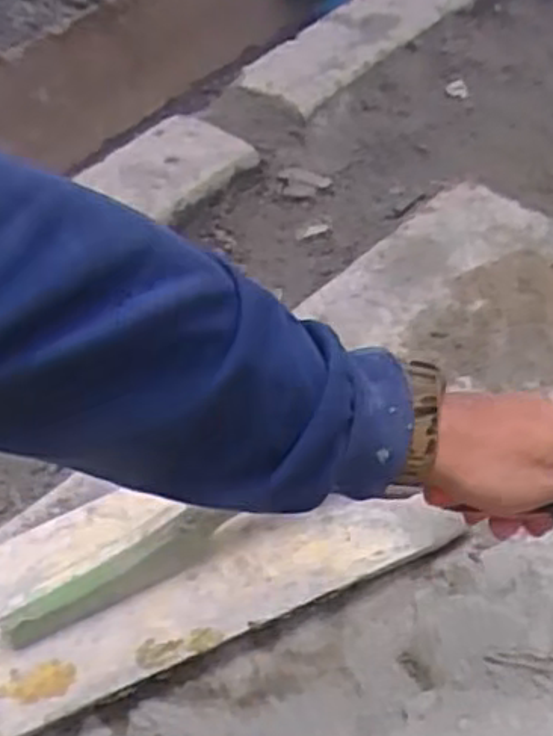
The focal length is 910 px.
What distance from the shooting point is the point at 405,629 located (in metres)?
0.58

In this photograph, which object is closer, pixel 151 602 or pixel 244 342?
pixel 244 342

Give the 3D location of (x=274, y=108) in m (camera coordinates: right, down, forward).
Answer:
(0.000, -0.268, 0.975)

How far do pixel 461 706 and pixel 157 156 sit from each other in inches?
24.09

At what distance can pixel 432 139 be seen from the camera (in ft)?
3.28

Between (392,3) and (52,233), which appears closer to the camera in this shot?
(52,233)

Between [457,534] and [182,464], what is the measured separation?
0.30 metres

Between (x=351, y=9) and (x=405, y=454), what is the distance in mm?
829

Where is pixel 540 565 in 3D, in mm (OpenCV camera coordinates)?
(178, 133, 595)

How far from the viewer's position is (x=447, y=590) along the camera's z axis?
59.7 cm

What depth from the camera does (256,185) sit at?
0.94 m

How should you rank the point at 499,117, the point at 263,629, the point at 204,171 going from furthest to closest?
the point at 499,117
the point at 204,171
the point at 263,629

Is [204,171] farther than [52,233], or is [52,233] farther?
[204,171]

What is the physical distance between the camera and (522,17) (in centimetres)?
115.7

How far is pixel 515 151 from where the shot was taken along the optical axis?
0.98 metres

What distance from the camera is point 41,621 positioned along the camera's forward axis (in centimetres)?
59.1

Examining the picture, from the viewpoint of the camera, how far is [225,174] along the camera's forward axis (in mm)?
919

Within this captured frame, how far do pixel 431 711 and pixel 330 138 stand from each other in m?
0.63

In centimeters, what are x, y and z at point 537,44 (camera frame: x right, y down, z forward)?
(31.1, -38.2, 109.5)

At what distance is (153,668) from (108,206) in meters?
0.33

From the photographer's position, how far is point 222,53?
1334mm

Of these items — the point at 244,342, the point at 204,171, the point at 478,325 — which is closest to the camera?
the point at 244,342

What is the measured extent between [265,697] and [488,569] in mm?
171
